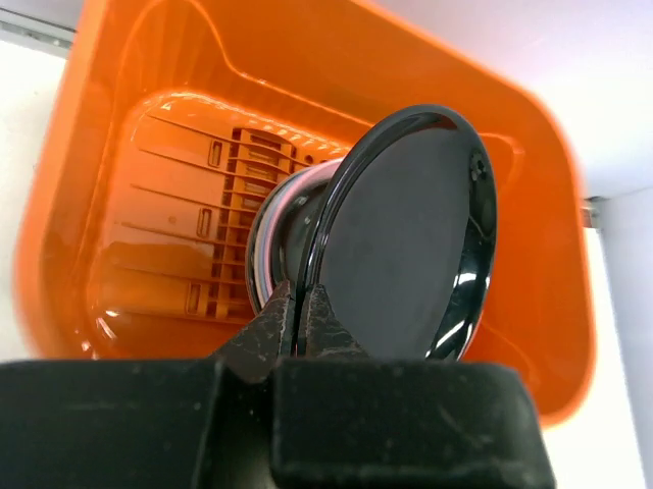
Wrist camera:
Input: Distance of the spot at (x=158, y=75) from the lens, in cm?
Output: 31.1 cm
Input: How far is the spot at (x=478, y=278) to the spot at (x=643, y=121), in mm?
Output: 427 mm
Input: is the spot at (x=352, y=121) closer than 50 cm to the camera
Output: yes
